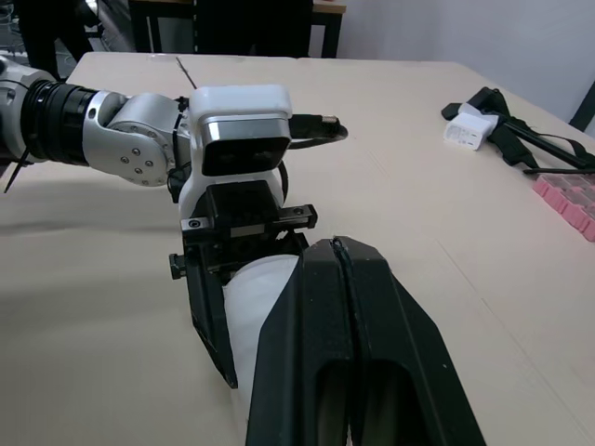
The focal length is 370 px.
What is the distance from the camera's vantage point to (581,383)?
0.779ft

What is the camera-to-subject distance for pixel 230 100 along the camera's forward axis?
0.160 m

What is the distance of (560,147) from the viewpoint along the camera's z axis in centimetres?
50.0

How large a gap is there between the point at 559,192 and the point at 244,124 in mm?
392

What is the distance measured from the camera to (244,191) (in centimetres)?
19.4

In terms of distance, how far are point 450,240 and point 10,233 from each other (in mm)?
382

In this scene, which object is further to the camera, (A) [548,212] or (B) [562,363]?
(A) [548,212]

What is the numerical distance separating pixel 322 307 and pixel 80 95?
0.861ft

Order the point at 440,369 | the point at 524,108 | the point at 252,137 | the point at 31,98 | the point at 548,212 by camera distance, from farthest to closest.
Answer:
the point at 524,108 → the point at 548,212 → the point at 31,98 → the point at 252,137 → the point at 440,369

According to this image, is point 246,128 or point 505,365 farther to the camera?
point 505,365

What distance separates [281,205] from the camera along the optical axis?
0.218 m

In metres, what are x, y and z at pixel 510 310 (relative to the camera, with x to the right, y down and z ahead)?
(0.164, 0.067, 0.280)

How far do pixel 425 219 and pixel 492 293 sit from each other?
3.66 inches

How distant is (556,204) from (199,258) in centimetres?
39.9

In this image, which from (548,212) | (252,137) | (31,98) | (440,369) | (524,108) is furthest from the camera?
(524,108)

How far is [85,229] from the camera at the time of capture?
30.5cm

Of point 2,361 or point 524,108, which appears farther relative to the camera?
point 524,108

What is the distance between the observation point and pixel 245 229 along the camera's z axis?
0.184m

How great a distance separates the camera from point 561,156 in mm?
453

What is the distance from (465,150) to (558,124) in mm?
217

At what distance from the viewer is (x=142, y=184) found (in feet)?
0.891

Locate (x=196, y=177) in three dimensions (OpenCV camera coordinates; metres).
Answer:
(-0.055, -0.025, 0.195)

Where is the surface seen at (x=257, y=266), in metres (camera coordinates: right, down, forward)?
(-0.019, 0.018, 0.160)
